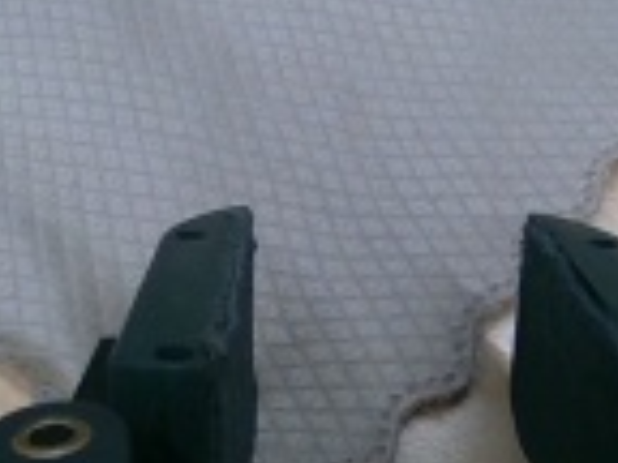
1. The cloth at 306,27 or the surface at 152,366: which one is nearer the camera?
the surface at 152,366
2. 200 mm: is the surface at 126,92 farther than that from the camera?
nope
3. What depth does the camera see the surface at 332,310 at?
~115 mm
